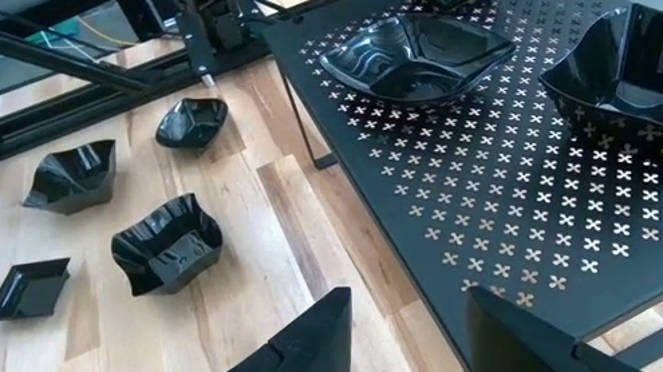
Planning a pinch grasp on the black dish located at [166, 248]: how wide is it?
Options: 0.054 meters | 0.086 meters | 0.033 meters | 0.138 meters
0.086 meters
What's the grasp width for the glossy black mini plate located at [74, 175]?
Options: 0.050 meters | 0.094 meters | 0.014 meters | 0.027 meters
0.094 meters
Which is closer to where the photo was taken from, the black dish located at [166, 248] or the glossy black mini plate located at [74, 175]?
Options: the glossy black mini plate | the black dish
the black dish
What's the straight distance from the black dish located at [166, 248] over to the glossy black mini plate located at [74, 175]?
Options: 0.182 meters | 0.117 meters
0.182 meters
